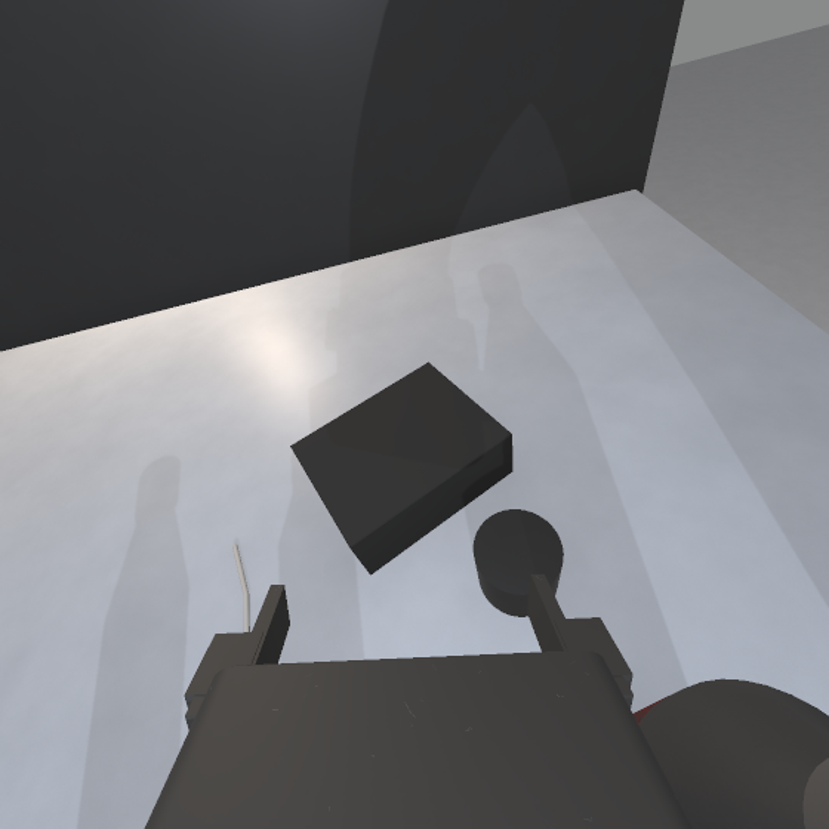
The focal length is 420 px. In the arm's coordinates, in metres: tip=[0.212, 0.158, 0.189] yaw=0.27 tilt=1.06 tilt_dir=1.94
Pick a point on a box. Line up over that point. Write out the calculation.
Box: pixel (404, 464)
Going straight down, the gripper lands at: (451, 664)
Gap right in the image ~ -0.015 m
Gap up in the image ~ 0.117 m
Image right, in the arm's axes = (cos(yaw), sin(yaw)) = (cos(0.27), sin(0.27)) = (0.964, 0.267)
Image up, in the arm's axes = (-sin(yaw), cos(yaw)) = (-0.267, 0.964)
Move = gap right * image right + gap up * image up = -0.015 * (0.964, 0.267) + 0.117 * (-0.267, 0.964) = (-0.046, 0.109) m
Goal = tip + move = (0.212, 0.158) + (-0.046, 0.109) = (0.166, 0.267) m
Length of the move = sqrt((-0.046)**2 + 0.109**2) = 0.118 m
Lined up before the move (within 0.02 m)? 0.118 >= 0.02, so no
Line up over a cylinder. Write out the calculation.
Cylinder: pixel (515, 557)
Going straight down, the gripper lands at: (451, 664)
Gap right in the image ~ 0.048 m
Gap up in the image ~ 0.044 m
Image right, in the arm's axes = (cos(yaw), sin(yaw)) = (cos(0.27), sin(0.27)) = (0.964, 0.267)
Image up, in the arm's axes = (-sin(yaw), cos(yaw)) = (-0.267, 0.964)
Move = gap right * image right + gap up * image up = 0.048 * (0.964, 0.267) + 0.044 * (-0.267, 0.964) = (0.035, 0.055) m
Goal = tip + move = (0.212, 0.158) + (0.035, 0.055) = (0.247, 0.213) m
Length of the move = sqrt(0.035**2 + 0.055**2) = 0.065 m
Lined up before the move (within 0.02 m)? 0.065 >= 0.02, so no
